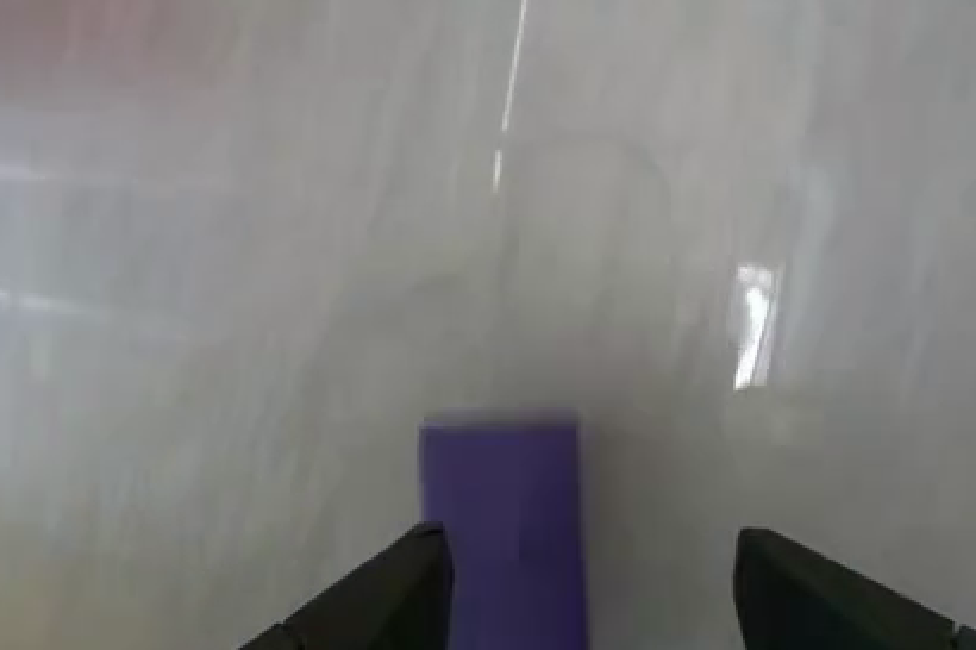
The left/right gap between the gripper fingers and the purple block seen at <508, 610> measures 13 mm left.
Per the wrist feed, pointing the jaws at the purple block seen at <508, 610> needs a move down.
